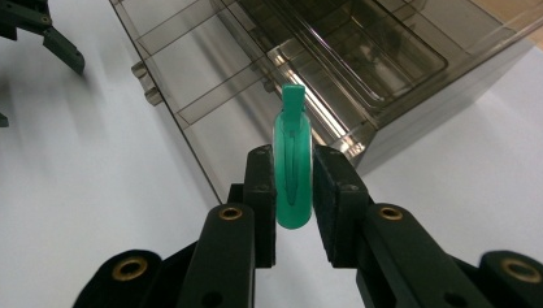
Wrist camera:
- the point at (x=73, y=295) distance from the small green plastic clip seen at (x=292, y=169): 234 millimetres
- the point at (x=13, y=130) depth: 288 millimetres
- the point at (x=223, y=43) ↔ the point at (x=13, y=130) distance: 234 millimetres
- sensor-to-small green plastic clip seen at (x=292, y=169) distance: 95 millimetres
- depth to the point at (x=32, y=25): 243 millimetres
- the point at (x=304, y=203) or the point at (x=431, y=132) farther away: The point at (x=431, y=132)
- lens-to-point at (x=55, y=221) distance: 246 millimetres
